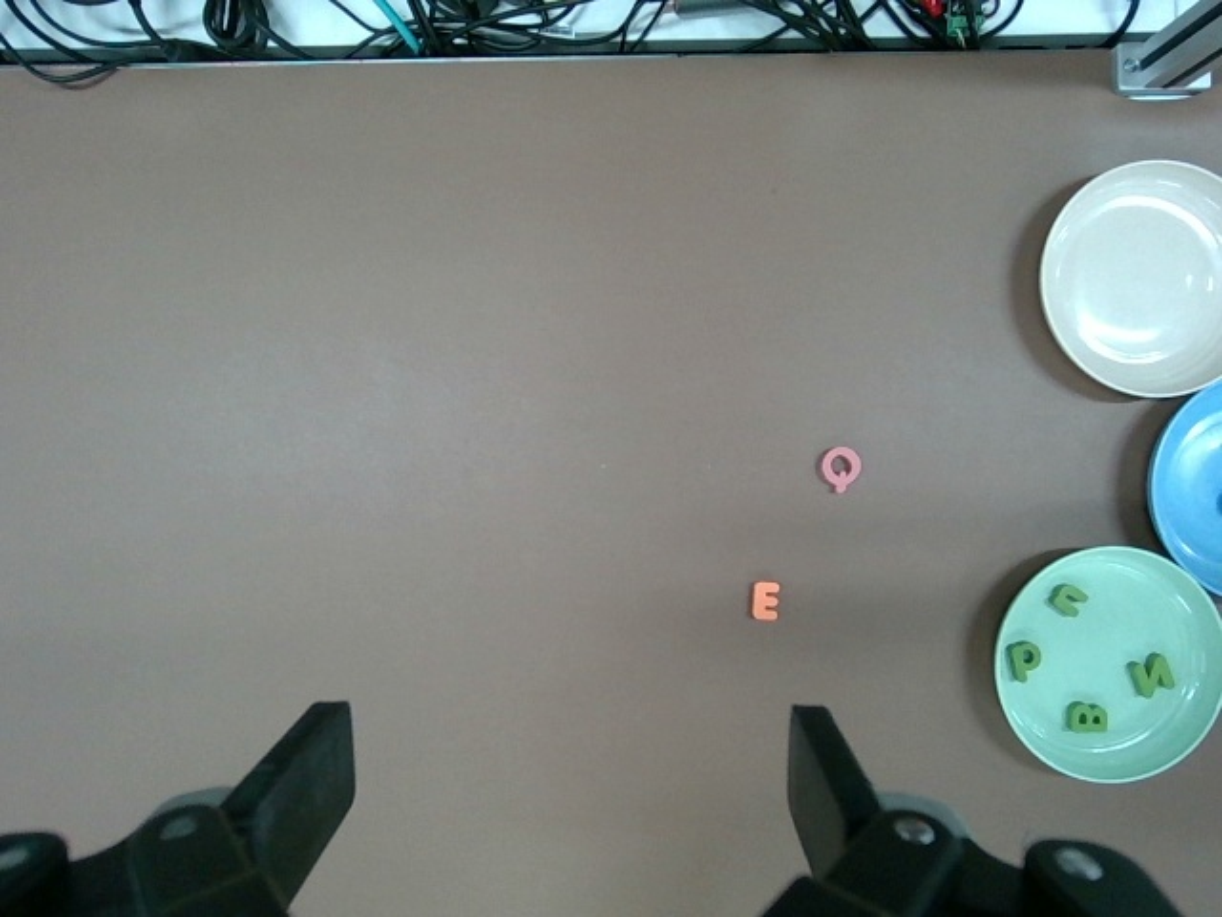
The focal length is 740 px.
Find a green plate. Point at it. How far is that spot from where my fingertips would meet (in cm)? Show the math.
Where the fingertips would meet: at (570, 746), depth ≈ 16.4 cm
Green plate: at (1110, 640), depth ≈ 63.6 cm
Ahead = object depth − fingertip depth = 63.6 − 16.4 = 47.2 cm
Right of the fingertips ≈ 43.8 cm
Down from the fingertips ≈ 8.9 cm
Distance = √(ahead² + right² + down²) = √(47.2² + 43.8² + 8.9²) = 65.0 cm
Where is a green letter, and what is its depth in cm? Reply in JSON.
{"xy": [1024, 654], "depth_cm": 63.0}
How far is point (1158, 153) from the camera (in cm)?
64.1
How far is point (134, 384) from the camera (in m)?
0.624
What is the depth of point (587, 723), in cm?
63.3
